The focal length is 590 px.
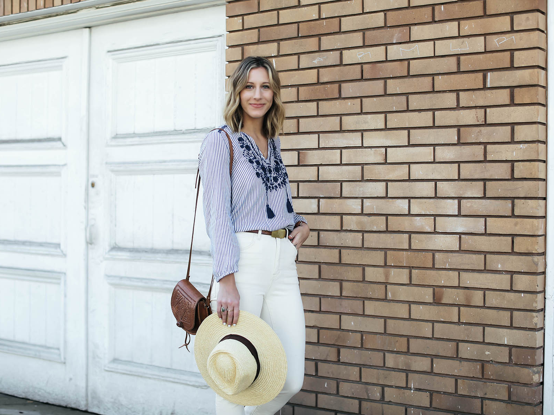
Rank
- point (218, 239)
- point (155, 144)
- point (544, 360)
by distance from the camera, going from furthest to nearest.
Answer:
1. point (155, 144)
2. point (544, 360)
3. point (218, 239)

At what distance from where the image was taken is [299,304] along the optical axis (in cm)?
245

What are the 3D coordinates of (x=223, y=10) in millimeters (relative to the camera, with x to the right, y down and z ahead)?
(-315, -1162, 3489)

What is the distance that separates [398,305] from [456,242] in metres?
0.42

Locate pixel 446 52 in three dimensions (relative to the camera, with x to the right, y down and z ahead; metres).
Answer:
(0.79, -0.72, 2.77)

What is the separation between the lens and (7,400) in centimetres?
407

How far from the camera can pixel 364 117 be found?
2.96 meters

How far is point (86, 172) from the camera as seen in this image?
395cm

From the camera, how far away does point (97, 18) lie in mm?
3821

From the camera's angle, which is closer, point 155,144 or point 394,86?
point 394,86

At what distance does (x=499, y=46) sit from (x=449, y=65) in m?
0.23

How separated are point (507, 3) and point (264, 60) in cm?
114

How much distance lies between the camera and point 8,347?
424cm

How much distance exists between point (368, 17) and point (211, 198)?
4.48 feet

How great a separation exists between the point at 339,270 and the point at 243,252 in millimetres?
894

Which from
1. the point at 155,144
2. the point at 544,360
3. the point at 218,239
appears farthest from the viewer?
the point at 155,144

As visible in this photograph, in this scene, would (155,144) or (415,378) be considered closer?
(415,378)

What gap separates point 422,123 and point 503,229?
2.03 feet

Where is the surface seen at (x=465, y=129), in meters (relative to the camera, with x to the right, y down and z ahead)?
(0.87, -0.36, 2.72)

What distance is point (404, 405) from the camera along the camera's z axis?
2.87 meters

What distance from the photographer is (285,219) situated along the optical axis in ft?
7.97

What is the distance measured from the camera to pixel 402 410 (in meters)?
2.87
